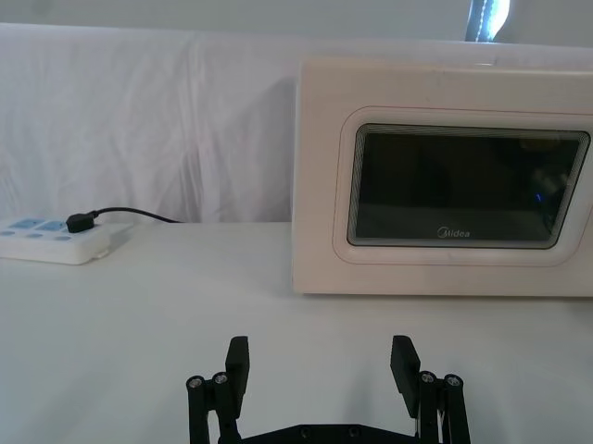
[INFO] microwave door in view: Yes.
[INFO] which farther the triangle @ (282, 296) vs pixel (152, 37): Can't see any triangle.
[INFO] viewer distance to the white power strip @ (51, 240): 18.9 inches.
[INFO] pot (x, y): No pot in this image.
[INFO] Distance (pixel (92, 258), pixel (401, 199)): 16.4 inches.
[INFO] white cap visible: No.
